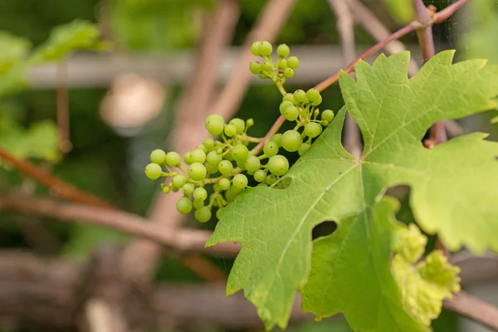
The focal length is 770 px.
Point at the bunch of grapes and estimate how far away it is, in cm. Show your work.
Location: (235, 151)
Endpoints: (177, 202), (316, 90)
Apparent size = sqrt((316 - 177)^2 + (202 - 90)^2) = 179 px
Actual size ≈ 7.4 cm
Distance = focal length * actual size / apparent size = 770 * 7.4 / 179 = 31.8 cm
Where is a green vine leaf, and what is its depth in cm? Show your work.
Location: (69, 41)
Endpoints: (31, 56), (99, 31)
Apparent size = sqrt((99 - 31)^2 + (56 - 31)^2) = 72 px
Actual size ≈ 4.7 cm
Distance = focal length * actual size / apparent size = 770 * 4.7 / 72 = 50.3 cm
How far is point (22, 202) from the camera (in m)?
0.58
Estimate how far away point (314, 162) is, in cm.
31.3
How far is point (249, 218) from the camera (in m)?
0.31
